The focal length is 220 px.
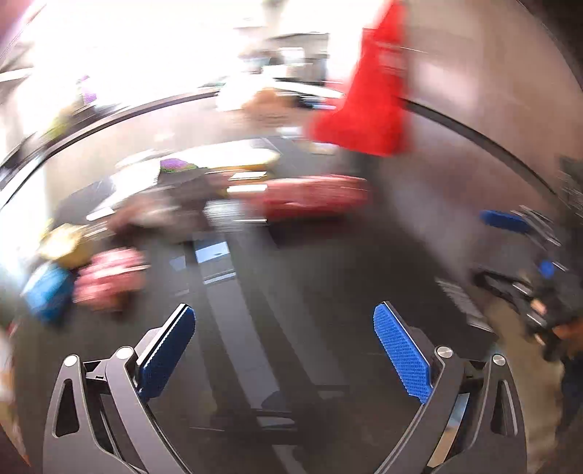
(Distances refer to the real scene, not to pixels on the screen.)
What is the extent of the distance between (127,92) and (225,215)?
2.101 metres

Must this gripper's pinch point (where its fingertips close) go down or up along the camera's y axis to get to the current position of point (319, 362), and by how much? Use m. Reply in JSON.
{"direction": "down", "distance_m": 0.077}

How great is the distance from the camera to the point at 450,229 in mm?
693

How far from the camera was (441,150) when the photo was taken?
0.616 metres

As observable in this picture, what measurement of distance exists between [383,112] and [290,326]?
82.8 cm

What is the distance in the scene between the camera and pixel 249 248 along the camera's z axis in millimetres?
297

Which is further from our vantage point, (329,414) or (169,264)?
(169,264)

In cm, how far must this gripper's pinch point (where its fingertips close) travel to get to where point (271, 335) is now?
9.9

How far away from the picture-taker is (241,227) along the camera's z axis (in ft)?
1.072

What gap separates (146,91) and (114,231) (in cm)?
203.9

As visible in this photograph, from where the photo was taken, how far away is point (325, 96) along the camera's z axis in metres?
0.981

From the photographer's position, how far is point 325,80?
128.9cm

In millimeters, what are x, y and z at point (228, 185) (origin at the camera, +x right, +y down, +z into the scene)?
(-84, -88, 316)

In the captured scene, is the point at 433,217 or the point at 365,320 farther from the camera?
the point at 433,217

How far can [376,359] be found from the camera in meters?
0.191

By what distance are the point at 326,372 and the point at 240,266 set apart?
0.525ft

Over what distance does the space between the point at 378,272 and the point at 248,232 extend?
0.614ft

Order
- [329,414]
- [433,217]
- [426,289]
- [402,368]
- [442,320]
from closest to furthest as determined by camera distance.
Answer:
[402,368], [329,414], [442,320], [426,289], [433,217]

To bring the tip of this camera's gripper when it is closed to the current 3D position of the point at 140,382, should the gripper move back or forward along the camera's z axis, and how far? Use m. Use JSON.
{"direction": "back", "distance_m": 0.076}

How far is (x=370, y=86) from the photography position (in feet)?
2.086

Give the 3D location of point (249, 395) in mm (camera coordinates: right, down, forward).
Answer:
(-33, 134, 167)

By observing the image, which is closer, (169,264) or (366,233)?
(169,264)

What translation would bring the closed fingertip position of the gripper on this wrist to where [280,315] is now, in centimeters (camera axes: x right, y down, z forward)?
(-0.6, 3.9, 9.8)

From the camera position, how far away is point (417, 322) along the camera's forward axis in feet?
0.714

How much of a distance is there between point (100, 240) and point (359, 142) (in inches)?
33.92

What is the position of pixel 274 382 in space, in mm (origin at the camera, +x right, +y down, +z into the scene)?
(-10, 125, 177)

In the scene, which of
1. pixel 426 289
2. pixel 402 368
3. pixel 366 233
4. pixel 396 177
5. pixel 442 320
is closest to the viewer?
pixel 402 368
